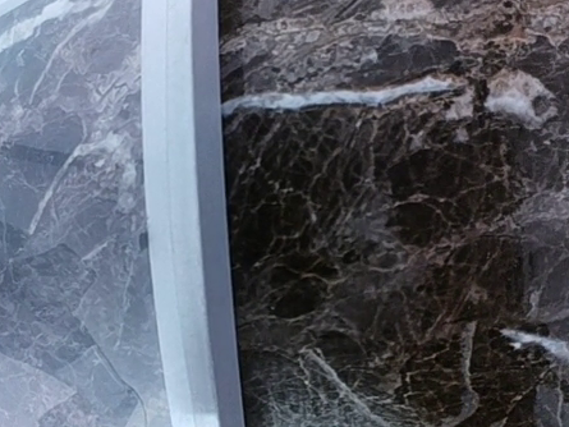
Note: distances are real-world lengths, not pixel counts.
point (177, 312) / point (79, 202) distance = 55 mm
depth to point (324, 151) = 105 mm
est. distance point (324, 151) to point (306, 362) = 54 mm
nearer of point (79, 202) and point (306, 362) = point (306, 362)
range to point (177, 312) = 107 mm
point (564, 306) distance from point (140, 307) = 117 mm
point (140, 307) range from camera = 126 mm
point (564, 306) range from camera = 88 mm
